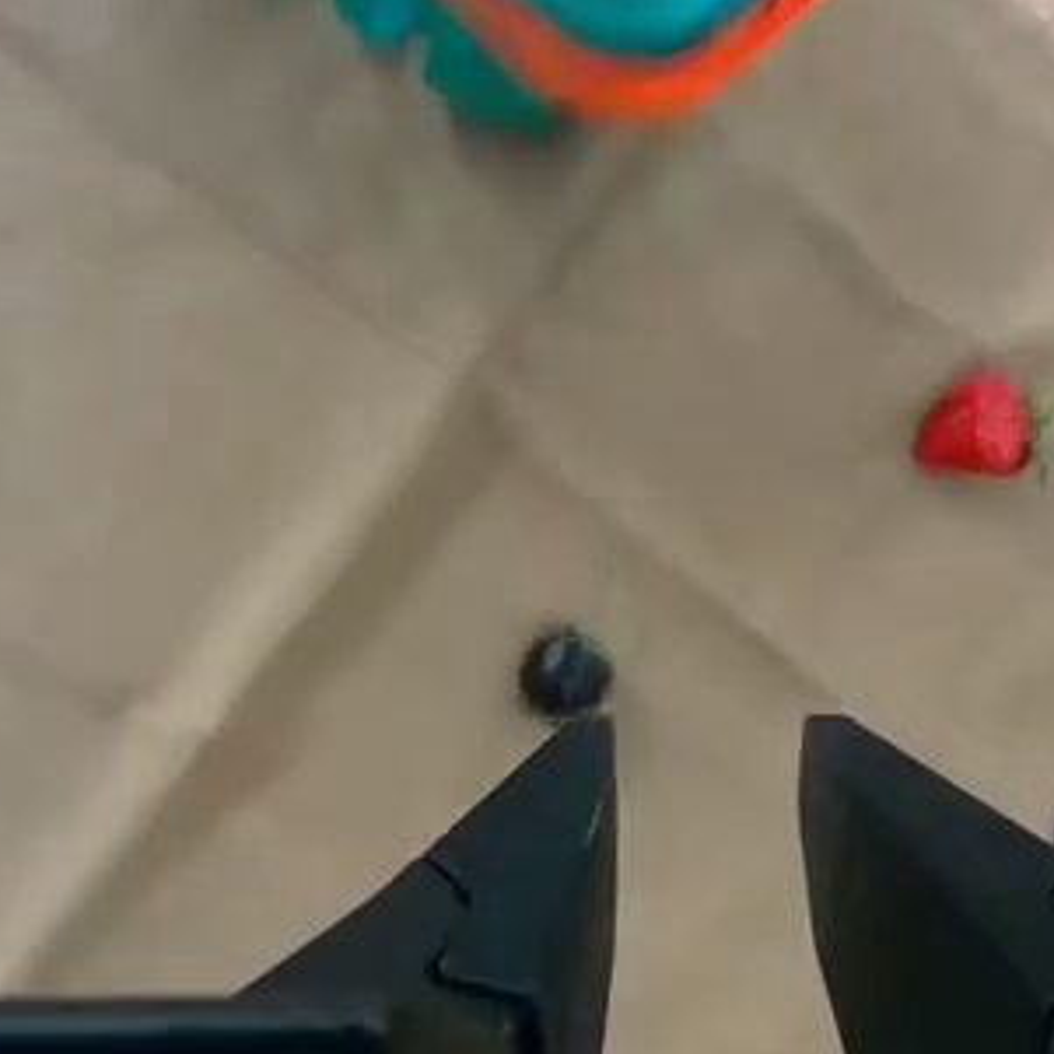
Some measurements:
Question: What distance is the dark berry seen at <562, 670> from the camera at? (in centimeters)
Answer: The dark berry seen at <562, 670> sits about 29.6 centimeters away.

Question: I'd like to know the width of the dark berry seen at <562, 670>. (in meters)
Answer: Approximately 0.026 meters.

